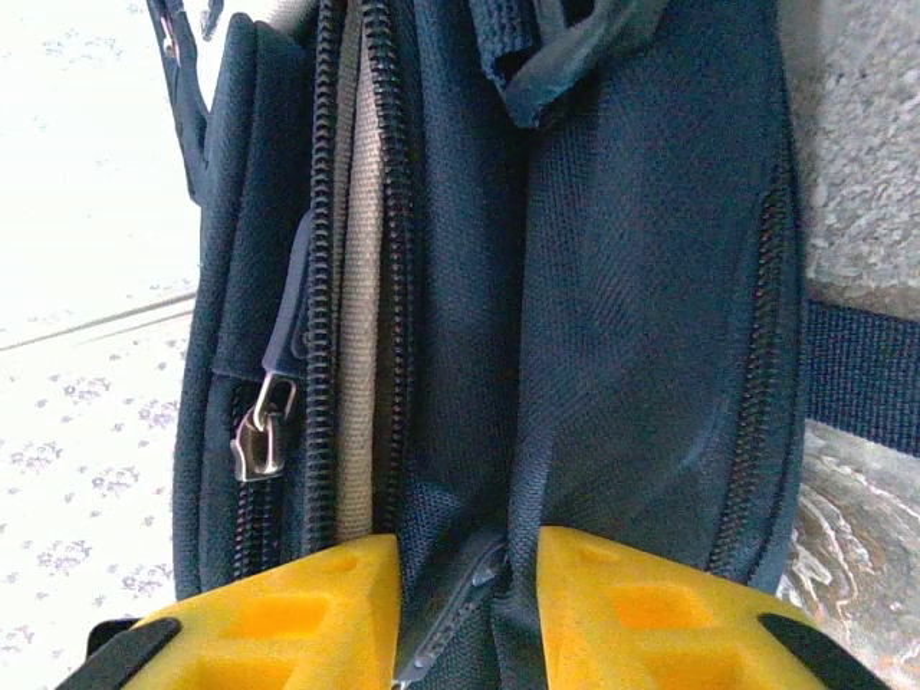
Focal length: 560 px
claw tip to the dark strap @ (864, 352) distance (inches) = 3
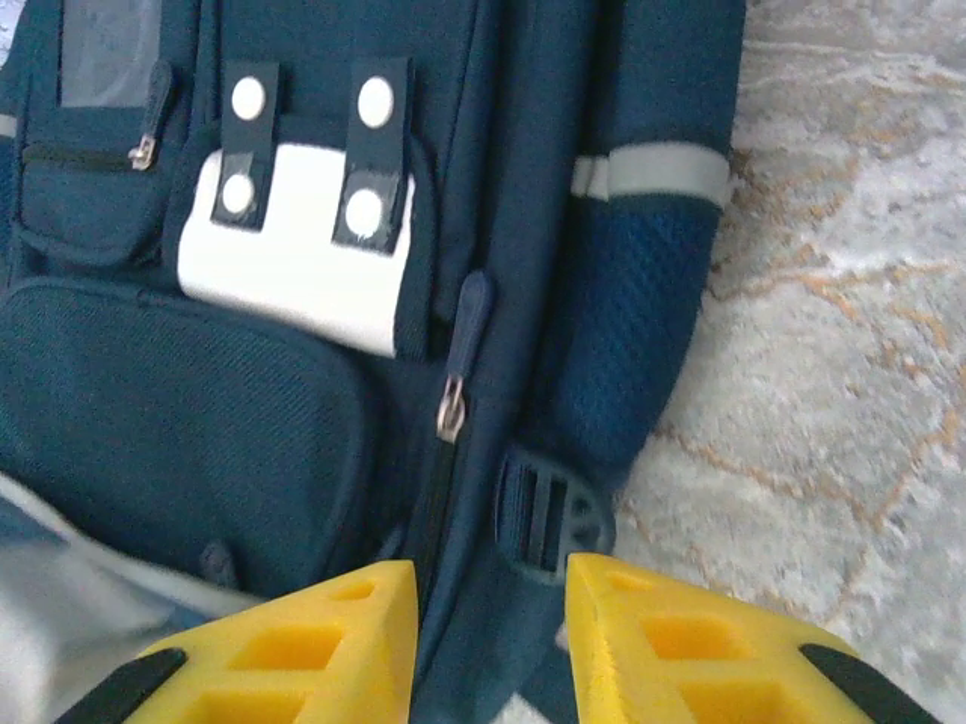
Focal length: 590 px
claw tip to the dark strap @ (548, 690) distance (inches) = 5
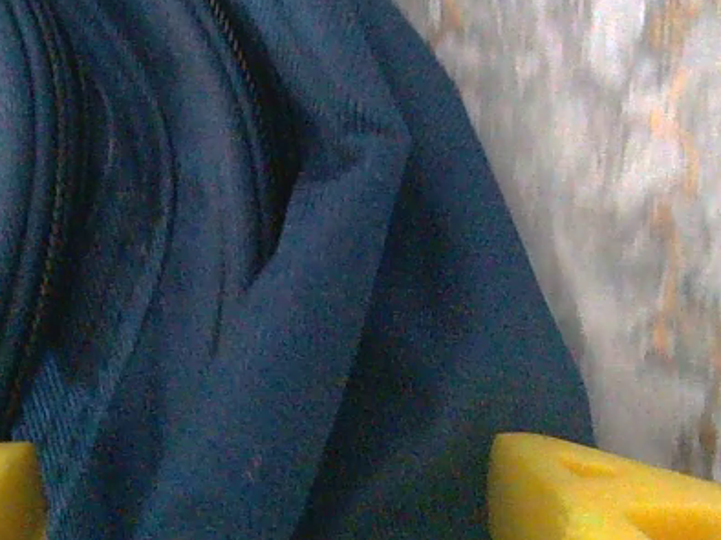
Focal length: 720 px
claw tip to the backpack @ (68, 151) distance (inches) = 3
